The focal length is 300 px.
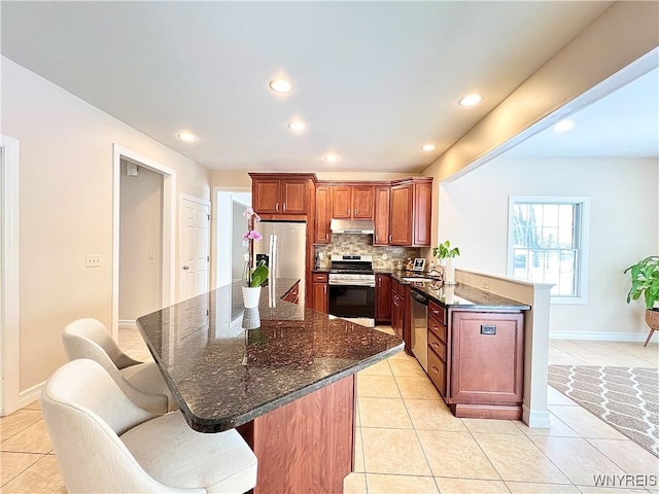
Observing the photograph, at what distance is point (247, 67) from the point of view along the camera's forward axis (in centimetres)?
210

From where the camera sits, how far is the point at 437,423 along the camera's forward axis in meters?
2.17

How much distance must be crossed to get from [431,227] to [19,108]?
4529 millimetres

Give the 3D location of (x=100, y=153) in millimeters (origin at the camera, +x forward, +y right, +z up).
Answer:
(2893, -2240, 911)

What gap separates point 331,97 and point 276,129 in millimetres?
949

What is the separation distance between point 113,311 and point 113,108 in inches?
79.1

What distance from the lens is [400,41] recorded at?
181 cm

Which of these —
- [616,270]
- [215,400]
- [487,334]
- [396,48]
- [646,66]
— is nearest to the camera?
[215,400]

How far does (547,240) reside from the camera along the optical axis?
4402 mm

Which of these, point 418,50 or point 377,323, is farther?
point 377,323

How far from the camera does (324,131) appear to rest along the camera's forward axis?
3283 mm

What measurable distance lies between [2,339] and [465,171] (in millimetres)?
4473

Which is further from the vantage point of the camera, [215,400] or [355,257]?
[355,257]

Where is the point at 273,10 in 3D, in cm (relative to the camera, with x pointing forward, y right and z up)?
(157, -30, 126)

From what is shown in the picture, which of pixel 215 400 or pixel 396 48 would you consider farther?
pixel 396 48

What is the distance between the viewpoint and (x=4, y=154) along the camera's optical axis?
209 centimetres

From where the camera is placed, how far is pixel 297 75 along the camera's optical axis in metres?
2.19

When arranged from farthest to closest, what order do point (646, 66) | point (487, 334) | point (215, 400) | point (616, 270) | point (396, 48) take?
point (616, 270), point (487, 334), point (396, 48), point (646, 66), point (215, 400)

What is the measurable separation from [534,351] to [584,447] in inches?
24.4

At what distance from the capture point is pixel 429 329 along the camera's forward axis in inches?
106

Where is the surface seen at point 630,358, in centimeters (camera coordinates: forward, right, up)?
(350, 356, -132)

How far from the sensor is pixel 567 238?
14.4 ft

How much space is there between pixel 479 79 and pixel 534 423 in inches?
100
